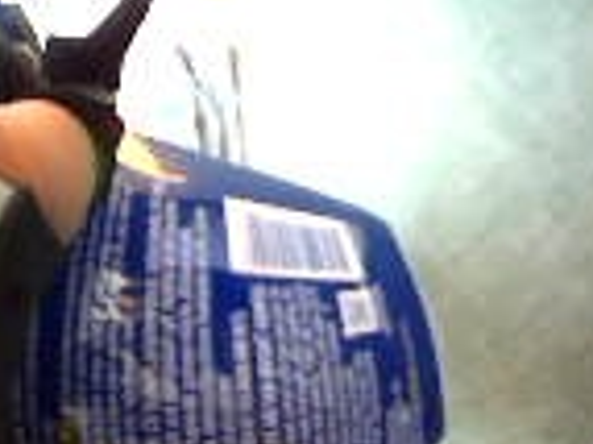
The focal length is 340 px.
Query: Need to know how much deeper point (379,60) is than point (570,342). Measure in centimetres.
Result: 7.5
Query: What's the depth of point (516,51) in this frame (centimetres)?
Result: 9.6
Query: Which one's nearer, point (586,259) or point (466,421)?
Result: point (586,259)
